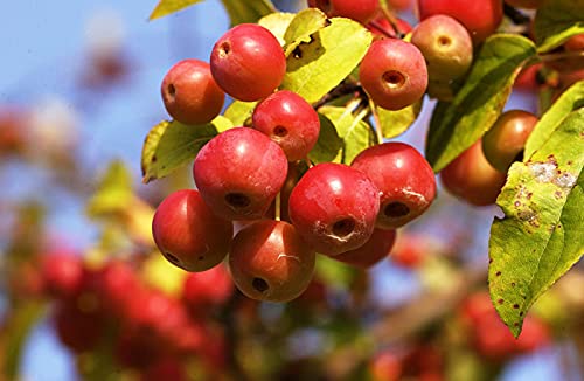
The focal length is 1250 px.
> Looking at the picture, what's the actual width of the red crabapple at x=240, y=173 in inches?
roughly 0.8 inches
> depth from camera for the fruit stem at x=376, y=123
Answer in inches.
roughly 12.4 inches
> Taking depth into account, what's the distance between the green leaf at x=477, y=98 and the fruit stem at x=376, y=123 in inches?
roughly 1.2 inches
> What's the distance from my viewpoint to the green leaf at x=477, y=98 in inches?
roughly 12.9 inches
